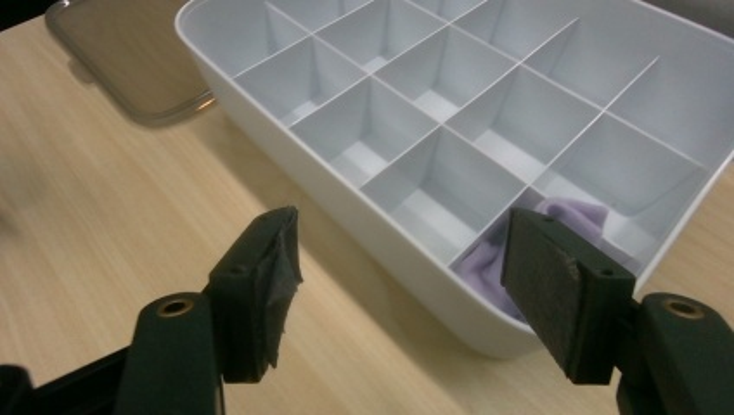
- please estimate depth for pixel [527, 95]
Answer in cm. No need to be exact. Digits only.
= 26
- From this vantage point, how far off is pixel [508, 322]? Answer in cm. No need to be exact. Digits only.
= 14
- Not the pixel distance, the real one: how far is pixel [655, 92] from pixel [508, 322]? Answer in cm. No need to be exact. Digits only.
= 24
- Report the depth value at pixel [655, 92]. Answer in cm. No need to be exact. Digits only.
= 27
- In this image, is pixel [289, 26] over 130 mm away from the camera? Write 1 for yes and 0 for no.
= 1
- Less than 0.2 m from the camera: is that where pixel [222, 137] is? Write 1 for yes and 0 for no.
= 0
